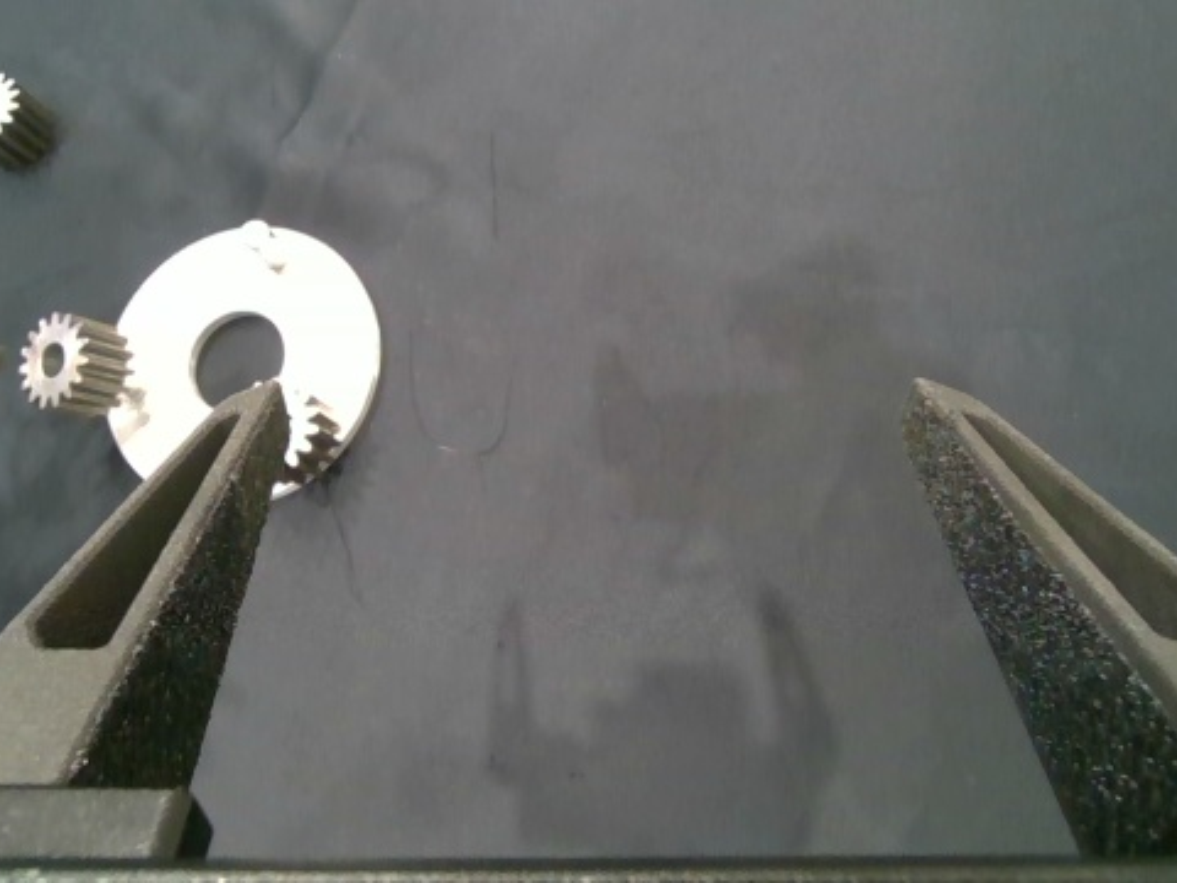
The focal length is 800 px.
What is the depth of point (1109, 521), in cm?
9.1
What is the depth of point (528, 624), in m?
0.332
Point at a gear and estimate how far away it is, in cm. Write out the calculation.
Location: (77, 354)
Endpoints: (22, 356), (128, 373)
Apparent span = √((128 − 22)² + (373 − 356)²) = 107 px
Real span ≈ 4.6 cm
Depth = focal length × real span ÷ apparent span = 800 × 4.6 ÷ 107 = 34.4 cm
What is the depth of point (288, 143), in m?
0.411
